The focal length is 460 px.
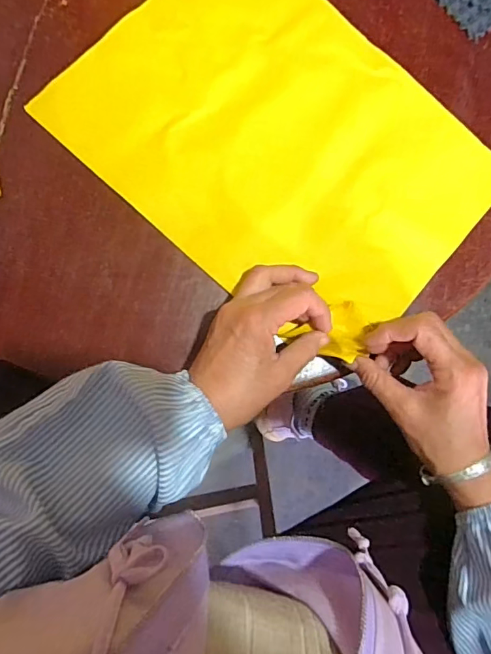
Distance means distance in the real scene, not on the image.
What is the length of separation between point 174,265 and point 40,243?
111 mm

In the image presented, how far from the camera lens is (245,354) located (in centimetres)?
32.8

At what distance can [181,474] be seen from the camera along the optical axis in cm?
30.7

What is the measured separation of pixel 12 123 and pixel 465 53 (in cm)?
42.9

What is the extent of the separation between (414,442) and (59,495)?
247mm

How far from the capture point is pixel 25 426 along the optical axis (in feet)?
0.961

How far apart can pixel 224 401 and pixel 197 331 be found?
3.53 inches

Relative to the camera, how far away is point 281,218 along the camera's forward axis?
15.96 inches

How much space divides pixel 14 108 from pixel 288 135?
23.6 cm

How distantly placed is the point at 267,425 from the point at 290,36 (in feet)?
1.983

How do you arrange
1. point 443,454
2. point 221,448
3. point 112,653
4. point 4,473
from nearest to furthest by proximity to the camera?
point 112,653, point 4,473, point 443,454, point 221,448

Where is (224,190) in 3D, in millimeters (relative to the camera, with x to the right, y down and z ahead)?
(-18, -120, 402)

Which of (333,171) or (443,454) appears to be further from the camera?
(333,171)

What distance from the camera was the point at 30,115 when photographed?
0.389m

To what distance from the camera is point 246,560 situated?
0.324m

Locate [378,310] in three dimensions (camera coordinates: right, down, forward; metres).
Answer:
(0.116, -0.015, 0.399)

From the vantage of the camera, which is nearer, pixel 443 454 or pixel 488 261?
pixel 443 454

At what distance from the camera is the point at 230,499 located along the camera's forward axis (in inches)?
31.38

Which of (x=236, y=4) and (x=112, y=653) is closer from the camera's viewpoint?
(x=112, y=653)

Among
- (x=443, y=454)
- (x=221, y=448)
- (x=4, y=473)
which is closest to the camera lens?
(x=4, y=473)

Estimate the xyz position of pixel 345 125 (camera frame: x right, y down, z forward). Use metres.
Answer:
(0.092, -0.185, 0.412)

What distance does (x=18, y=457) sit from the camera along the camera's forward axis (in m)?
0.283

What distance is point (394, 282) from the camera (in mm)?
407
